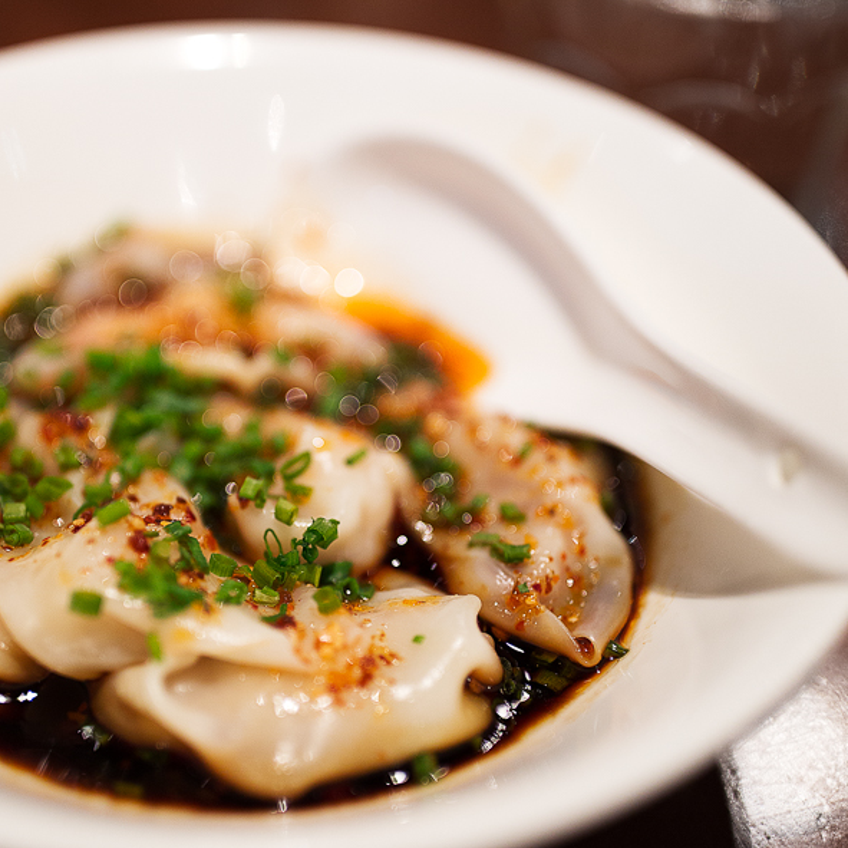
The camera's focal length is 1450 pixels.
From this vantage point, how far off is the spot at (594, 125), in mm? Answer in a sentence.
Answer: Relative to the camera, the spot at (594, 125) sits at a depth of 282 millimetres.
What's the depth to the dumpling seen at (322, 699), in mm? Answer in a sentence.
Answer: From the viewpoint of this photo, the dumpling seen at (322, 699) is 206 millimetres away.
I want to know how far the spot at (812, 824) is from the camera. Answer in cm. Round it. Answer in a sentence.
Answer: Relative to the camera, the spot at (812, 824) sits at a depth of 20 centimetres.
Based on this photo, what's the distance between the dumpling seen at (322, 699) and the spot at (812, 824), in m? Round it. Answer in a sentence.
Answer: Taking depth into account, the dumpling seen at (322, 699) and the spot at (812, 824) are 0.07 metres apart.
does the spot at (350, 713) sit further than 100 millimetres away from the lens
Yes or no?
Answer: Yes
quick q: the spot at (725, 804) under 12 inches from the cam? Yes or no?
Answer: Yes
